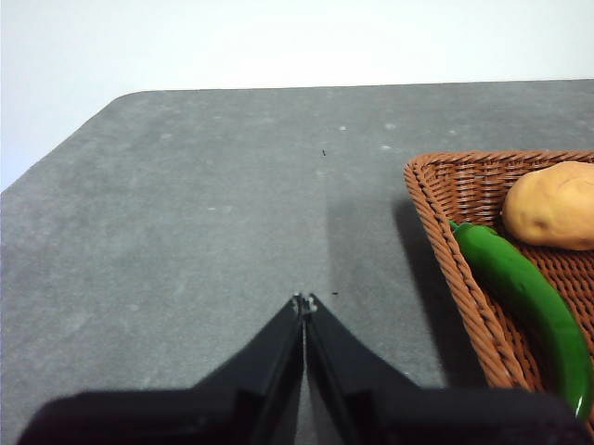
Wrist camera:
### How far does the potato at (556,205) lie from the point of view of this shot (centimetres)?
29.1

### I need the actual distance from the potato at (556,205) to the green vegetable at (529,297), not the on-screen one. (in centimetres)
8.4

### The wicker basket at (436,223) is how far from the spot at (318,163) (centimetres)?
24.2

